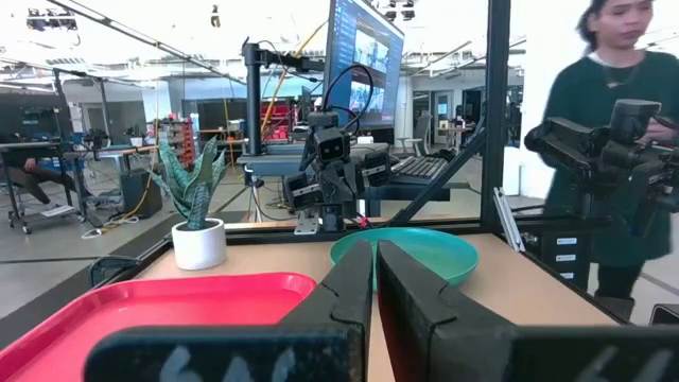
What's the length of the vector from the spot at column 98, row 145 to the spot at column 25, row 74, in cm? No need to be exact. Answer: 155 cm
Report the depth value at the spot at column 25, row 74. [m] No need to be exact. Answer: 4.63 m
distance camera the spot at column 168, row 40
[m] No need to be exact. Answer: 4.64 m
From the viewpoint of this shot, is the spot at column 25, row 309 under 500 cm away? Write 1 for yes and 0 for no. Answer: 1
